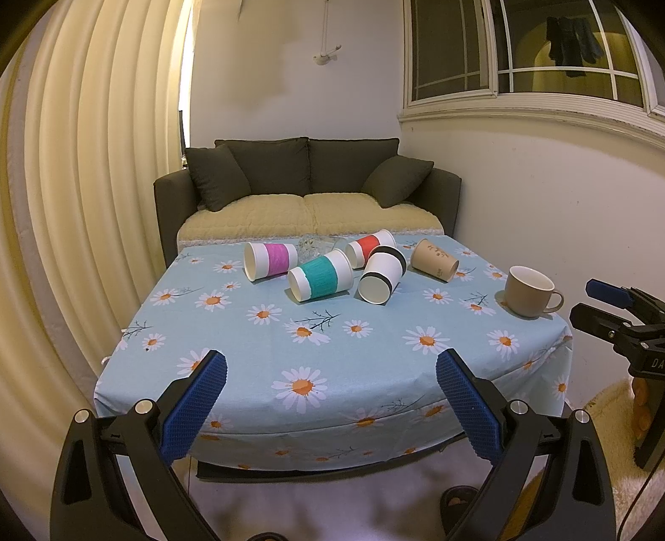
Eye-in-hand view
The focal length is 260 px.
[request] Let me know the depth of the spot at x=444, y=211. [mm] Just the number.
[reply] 1101
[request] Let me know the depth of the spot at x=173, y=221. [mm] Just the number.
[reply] 884
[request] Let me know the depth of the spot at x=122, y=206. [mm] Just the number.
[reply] 804
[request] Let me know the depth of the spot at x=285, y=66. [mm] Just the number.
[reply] 1231
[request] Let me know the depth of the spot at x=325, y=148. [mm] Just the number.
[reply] 1381
